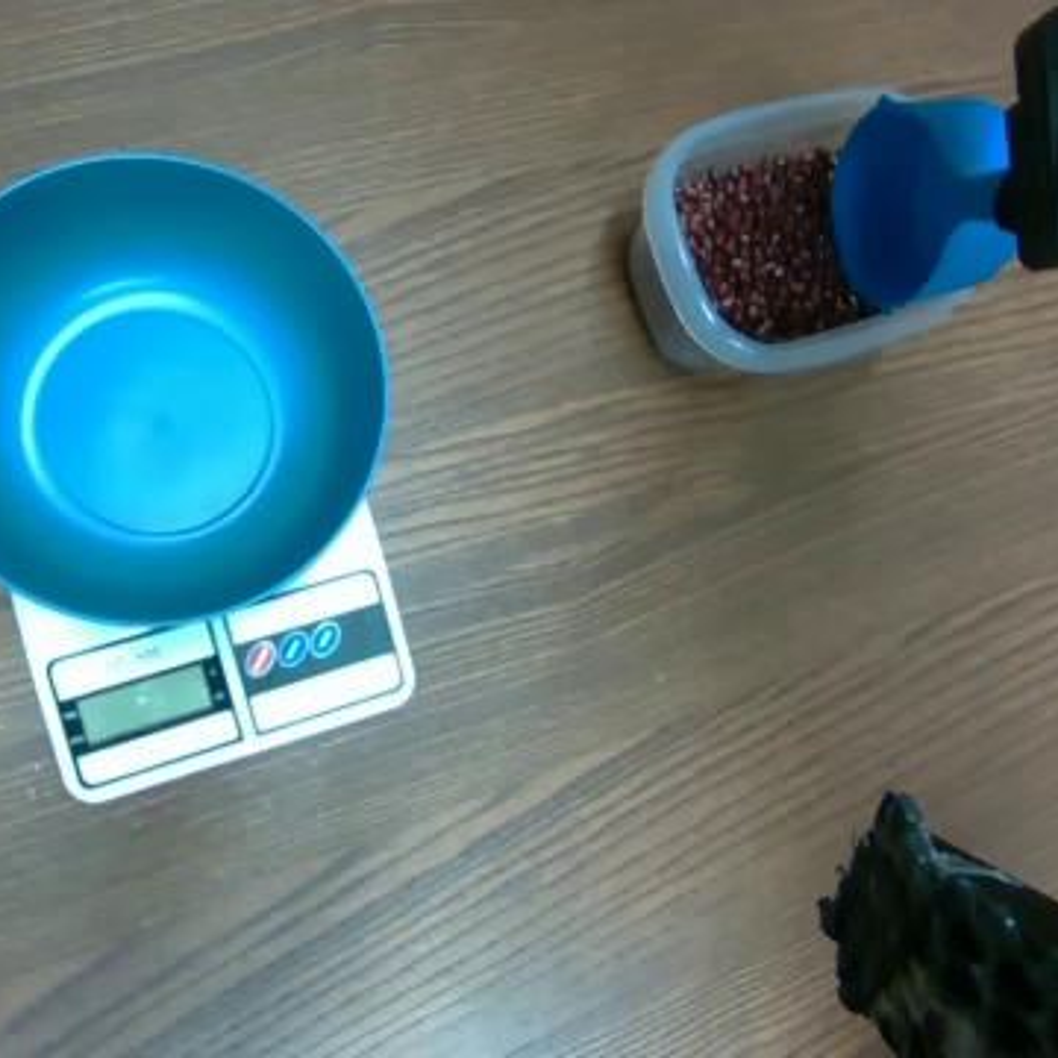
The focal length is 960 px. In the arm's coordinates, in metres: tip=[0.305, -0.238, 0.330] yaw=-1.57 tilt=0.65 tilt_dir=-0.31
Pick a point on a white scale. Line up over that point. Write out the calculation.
White scale: at (218, 674)
Going straight down, the gripper lands at: (238, 721)
Gap right in the picture ≈ -0.009 m
Gap up in the picture ≈ 0.020 m
Picture right, in the arm's axes = (cos(yaw), sin(yaw)) = (cos(-1.57), sin(-1.57)) = (0.001, -1.000)
Picture up, in the arm's axes = (-sin(yaw), cos(yaw)) = (1.000, 0.001)
Move = gap right * picture right + gap up * picture up = -0.009 * (0.001, -1.000) + 0.020 * (1.000, 0.001) = (0.020, 0.009) m
Goal = tip + move = (0.305, -0.238) + (0.020, 0.009) = (0.325, -0.229) m
Distance to move = sqrt(0.020^2 + 0.009^2) = 0.022 m
Lined up already (within 0.02 m)? 0.022 >= 0.02, so no
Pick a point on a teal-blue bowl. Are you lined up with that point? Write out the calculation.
Teal-blue bowl: at (139, 383)
Going straight down, the gripper lands at: (238, 721)
Gap right in the picture ≈ -0.047 m
Gap up in the picture ≈ 0.138 m
Picture right, in the arm's axes = (cos(yaw), sin(yaw)) = (cos(-1.57), sin(-1.57)) = (0.001, -1.000)
Picture up, in the arm's axes = (-sin(yaw), cos(yaw)) = (1.000, 0.001)
Move = gap right * picture right + gap up * picture up = -0.047 * (0.001, -1.000) + 0.138 * (1.000, 0.001) = (0.138, 0.047) m
Goal = tip + move = (0.305, -0.238) + (0.138, 0.047) = (0.443, -0.191) m
Distance to move = sqrt(0.138^2 + 0.047^2) = 0.146 m
Lined up (within 0.02 m)? 0.146 >= 0.02, so no
